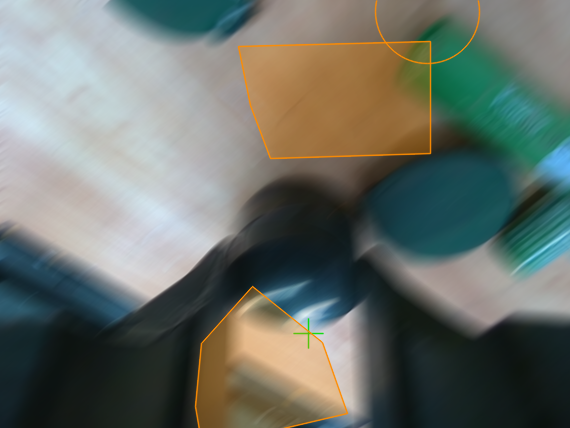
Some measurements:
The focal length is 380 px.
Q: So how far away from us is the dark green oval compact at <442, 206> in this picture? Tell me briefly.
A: Maybe 5.0 inches.
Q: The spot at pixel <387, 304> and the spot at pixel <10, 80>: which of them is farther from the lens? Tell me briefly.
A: The spot at pixel <10, 80>, it's more distant.
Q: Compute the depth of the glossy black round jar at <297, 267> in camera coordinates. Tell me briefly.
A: 4.8 inches or so.
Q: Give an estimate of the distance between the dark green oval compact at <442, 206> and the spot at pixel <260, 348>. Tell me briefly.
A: I'd say 5.2 inches.
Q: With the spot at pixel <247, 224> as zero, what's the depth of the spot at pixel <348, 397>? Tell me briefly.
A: My estimate is 4.3 inches.
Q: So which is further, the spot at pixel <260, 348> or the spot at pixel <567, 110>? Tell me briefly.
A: The more distant is the spot at pixel <260, 348>.
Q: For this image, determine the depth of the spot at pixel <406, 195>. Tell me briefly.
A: About 4.9 inches from the camera.
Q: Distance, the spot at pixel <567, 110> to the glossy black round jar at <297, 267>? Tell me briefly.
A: Somewhere around 3.8 inches.
